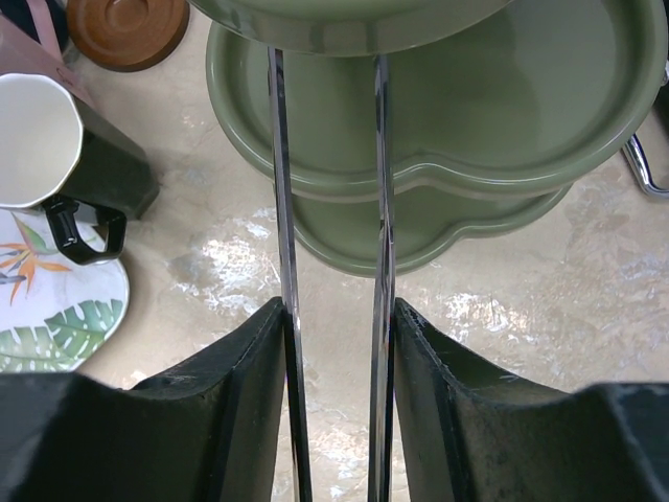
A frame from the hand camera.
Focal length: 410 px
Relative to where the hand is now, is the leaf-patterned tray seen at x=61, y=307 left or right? left
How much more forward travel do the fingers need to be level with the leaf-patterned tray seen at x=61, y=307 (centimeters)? 10.2
